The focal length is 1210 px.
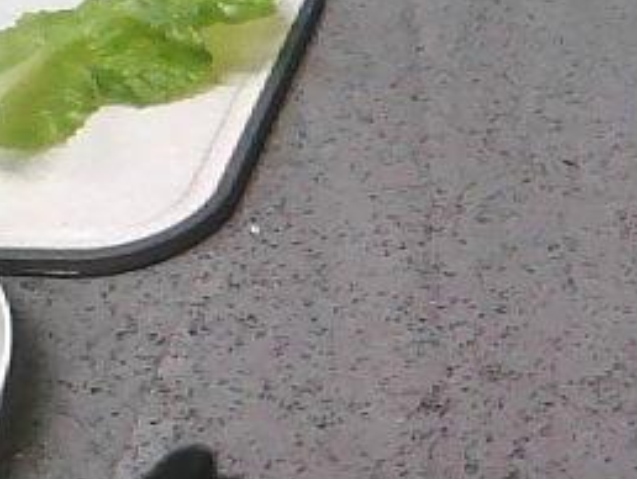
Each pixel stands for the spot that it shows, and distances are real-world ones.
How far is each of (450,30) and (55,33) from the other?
0.166 m

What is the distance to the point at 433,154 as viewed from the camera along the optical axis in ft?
1.485

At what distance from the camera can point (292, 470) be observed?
335 millimetres

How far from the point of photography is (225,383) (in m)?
0.365

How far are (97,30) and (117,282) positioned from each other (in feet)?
0.464

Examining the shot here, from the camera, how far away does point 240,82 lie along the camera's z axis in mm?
500

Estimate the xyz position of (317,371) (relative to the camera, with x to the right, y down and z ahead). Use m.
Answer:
(0.000, 0.039, 0.364)

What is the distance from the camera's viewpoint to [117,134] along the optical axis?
1.564 feet

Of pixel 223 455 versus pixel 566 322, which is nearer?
pixel 223 455

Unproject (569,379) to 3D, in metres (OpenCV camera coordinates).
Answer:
(0.073, 0.041, 0.350)

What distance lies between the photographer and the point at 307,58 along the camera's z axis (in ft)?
1.729

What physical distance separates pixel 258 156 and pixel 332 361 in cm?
12.2

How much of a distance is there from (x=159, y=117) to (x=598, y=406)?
0.224 meters

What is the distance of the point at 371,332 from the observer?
37.6 centimetres

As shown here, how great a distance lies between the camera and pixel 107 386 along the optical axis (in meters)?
0.370

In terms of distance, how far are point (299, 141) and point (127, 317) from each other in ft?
0.365

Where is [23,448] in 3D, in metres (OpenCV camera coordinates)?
(-0.081, 0.058, 0.353)

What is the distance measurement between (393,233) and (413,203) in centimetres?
1.9

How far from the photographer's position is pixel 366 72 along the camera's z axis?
0.509 metres
